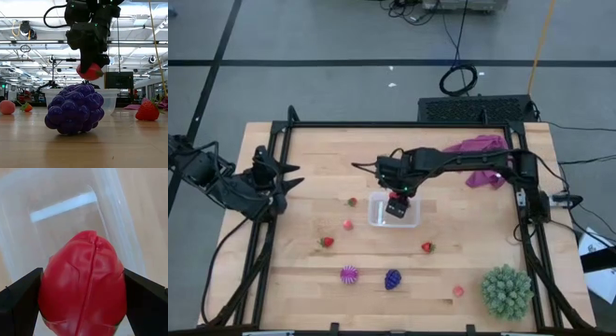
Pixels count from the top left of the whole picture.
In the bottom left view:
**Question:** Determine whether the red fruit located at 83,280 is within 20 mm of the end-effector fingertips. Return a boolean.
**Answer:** false

